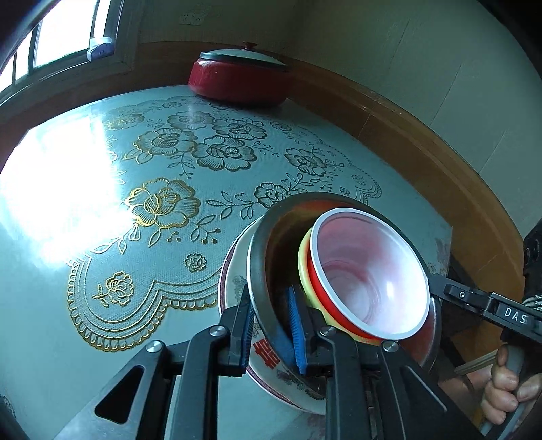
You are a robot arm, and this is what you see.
the surface at column 394, row 171 / the surface at column 226, row 396 distance: 64 cm
the surface at column 181, row 105 depth estimate: 42 cm
depth to the surface at column 419, row 149: 88 cm
sensor-to-surface at column 323, row 80 distance: 110 cm
